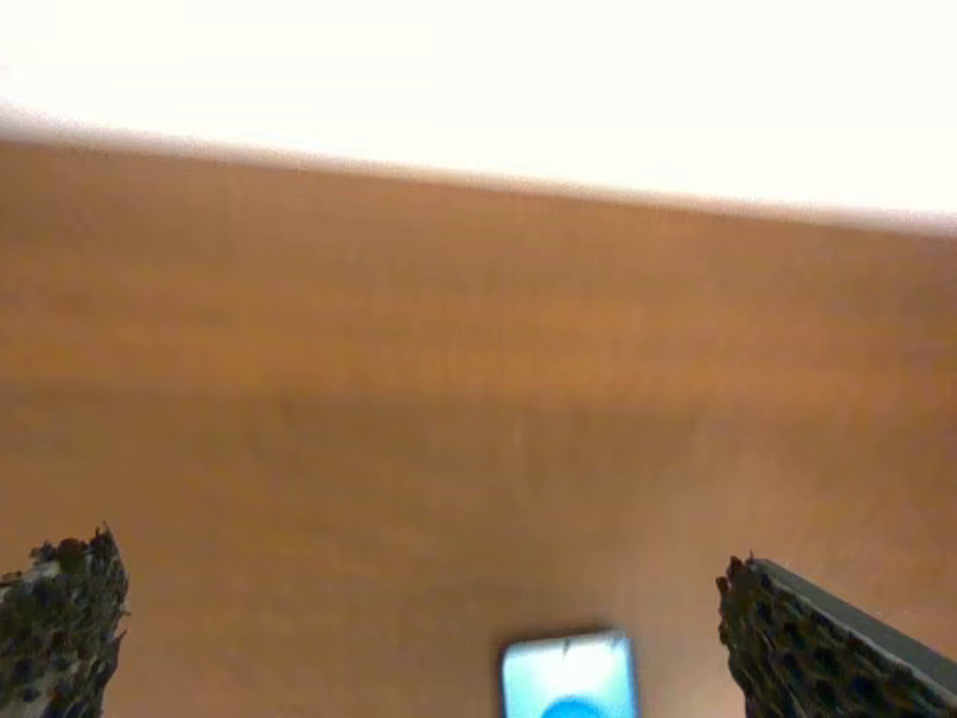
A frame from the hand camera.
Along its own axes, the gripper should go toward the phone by 6.5 centimetres right and 21.3 centimetres down.
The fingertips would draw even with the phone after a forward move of 15.1 centimetres.
